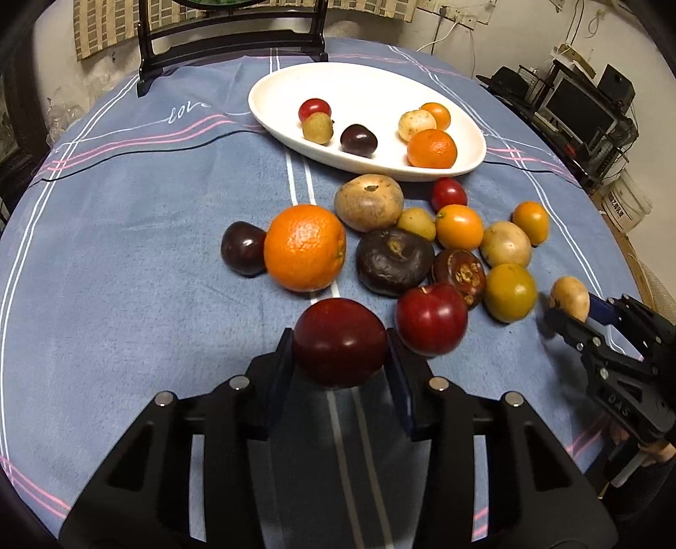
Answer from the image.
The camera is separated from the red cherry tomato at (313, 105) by 20 cm.
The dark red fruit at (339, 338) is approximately 4 cm in width.
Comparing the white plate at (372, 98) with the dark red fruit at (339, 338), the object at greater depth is the white plate.
